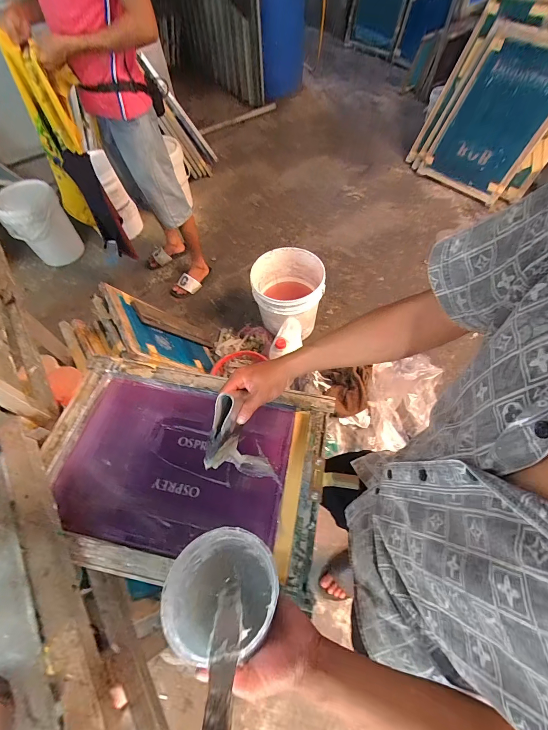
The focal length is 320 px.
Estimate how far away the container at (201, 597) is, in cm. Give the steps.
Endpoints: (207, 531), (206, 669)
Physical size ~ 16.8 cm
Size in the image = sqrt((207 - 206)**2 + (669 - 531)**2) = 138 px
Distance = focal length * physical size / size in the image = 320 * 16.8 / 138 = 39.0 cm
